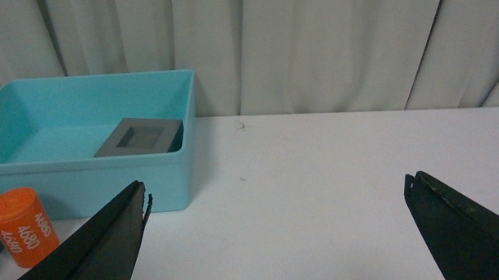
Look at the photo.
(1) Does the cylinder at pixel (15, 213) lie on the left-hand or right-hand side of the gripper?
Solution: left
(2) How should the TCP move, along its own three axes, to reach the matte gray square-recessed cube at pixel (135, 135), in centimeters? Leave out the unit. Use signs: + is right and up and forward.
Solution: (-15.2, -19.0, 30.2)
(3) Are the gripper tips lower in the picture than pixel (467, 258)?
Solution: no
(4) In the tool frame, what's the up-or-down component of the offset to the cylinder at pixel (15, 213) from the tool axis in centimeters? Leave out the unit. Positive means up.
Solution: -18.6
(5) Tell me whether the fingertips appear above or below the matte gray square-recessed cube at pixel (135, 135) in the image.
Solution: below
